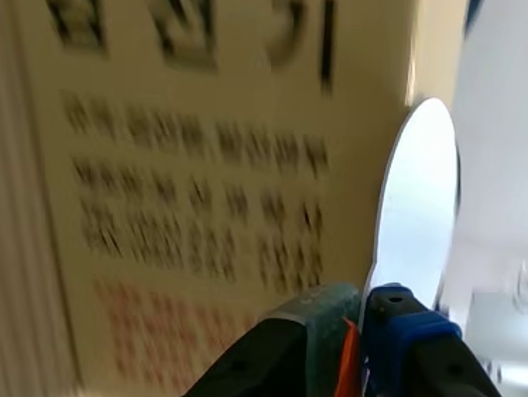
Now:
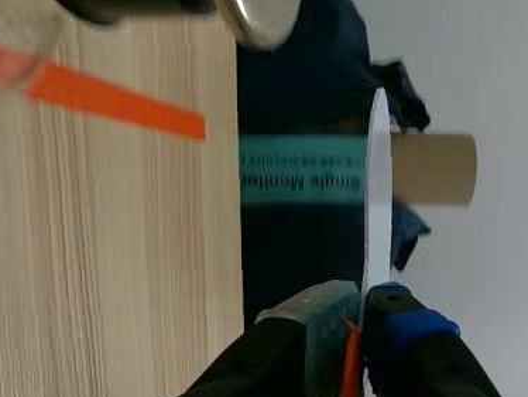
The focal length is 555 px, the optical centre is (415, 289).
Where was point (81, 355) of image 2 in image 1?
out of view
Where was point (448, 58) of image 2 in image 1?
out of view
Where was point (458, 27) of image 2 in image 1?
out of view
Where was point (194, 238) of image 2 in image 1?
out of view
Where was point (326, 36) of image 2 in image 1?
out of view
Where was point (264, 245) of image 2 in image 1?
out of view
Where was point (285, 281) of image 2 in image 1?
out of view
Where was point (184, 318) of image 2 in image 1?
out of view
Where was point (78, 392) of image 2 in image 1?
out of view
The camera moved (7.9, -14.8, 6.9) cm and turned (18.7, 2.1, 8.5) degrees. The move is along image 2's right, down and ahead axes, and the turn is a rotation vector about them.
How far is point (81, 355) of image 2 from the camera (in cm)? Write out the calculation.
In image 1: out of view, so can't triangulate
Depth ≈ 27.9 cm
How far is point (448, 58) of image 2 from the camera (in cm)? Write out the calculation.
In image 1: out of view, so can't triangulate
Depth ≈ 99.7 cm
